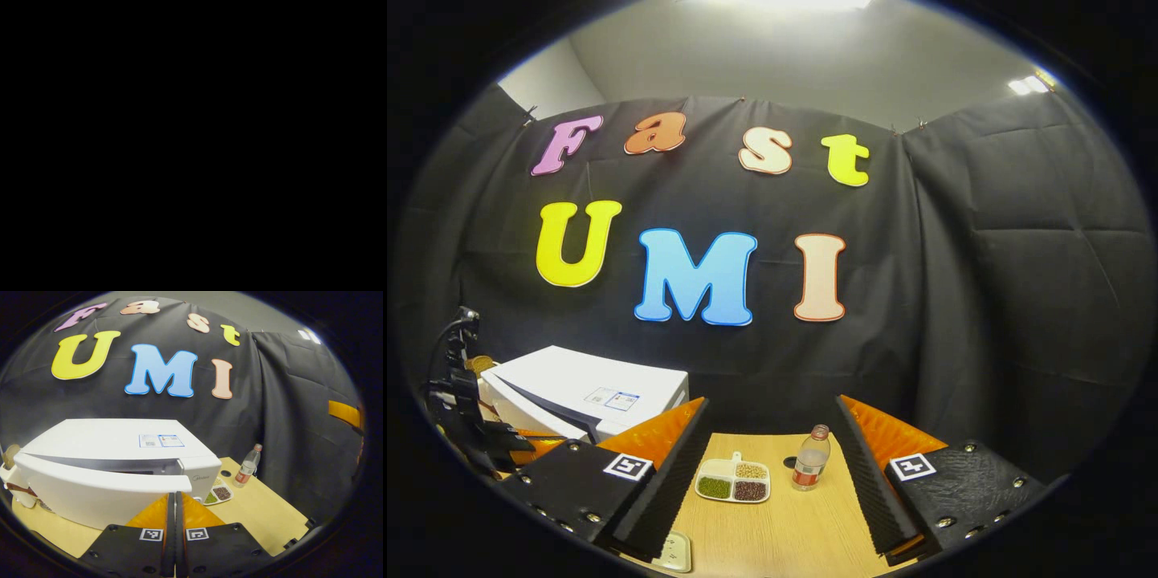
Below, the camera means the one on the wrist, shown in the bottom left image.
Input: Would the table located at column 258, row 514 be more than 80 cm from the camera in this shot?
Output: No.
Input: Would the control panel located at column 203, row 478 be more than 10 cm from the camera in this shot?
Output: Yes.
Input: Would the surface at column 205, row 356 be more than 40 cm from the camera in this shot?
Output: Yes.
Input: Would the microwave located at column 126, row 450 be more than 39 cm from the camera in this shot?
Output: No.
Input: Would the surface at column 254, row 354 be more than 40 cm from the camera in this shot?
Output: Yes.
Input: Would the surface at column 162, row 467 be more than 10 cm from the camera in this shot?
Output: Yes.
